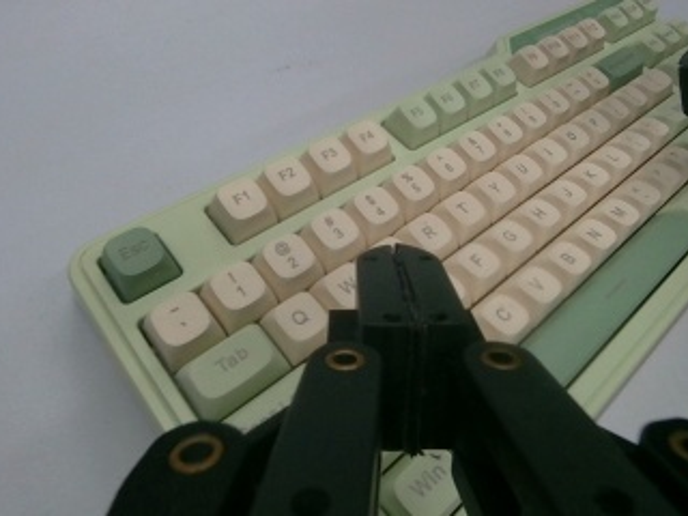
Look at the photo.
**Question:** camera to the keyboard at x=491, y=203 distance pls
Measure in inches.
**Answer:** It's 7.0 in away.

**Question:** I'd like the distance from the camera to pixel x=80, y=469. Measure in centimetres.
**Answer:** Close to 13.7 cm.

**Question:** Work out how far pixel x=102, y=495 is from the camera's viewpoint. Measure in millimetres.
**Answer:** Roughly 134 mm from the viewpoint.

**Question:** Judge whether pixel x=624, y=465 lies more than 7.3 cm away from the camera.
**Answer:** No

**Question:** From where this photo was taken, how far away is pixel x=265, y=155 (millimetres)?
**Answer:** Somewhere near 227 mm.

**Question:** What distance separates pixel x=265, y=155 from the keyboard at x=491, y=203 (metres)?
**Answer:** Just about 0.110 m.

